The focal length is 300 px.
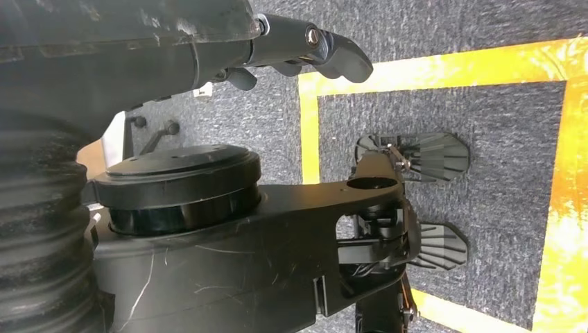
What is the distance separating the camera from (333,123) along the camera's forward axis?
0.766m

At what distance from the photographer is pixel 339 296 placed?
237 millimetres

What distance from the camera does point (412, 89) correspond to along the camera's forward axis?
61.3 centimetres

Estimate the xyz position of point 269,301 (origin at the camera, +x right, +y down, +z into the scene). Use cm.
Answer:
(-1.8, 9.8, 21.2)

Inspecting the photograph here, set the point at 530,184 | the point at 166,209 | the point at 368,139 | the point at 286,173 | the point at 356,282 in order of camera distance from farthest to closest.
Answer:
1. the point at 286,173
2. the point at 368,139
3. the point at 530,184
4. the point at 356,282
5. the point at 166,209

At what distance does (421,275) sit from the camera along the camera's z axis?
26.39 inches

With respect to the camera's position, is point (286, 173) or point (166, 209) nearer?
point (166, 209)

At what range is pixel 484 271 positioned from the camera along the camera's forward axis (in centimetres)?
58.3

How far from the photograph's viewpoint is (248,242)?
201 millimetres

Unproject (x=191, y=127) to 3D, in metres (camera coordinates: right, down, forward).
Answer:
(-0.431, -0.149, 1.254)

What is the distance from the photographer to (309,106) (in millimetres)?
812

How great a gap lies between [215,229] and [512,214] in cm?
56.1

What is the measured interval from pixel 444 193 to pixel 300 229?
1.620 feet

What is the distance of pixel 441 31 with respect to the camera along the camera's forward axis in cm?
55.9

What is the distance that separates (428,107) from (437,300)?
421 millimetres

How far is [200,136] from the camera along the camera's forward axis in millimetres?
1221

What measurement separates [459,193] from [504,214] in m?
0.081

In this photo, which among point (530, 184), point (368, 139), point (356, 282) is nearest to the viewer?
point (356, 282)

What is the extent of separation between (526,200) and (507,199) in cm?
2.7

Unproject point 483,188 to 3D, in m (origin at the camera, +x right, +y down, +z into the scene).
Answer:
(0.356, 0.047, 0.558)

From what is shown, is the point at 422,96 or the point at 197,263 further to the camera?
the point at 422,96

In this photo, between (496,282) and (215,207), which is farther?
(496,282)

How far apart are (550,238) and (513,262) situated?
0.076 meters
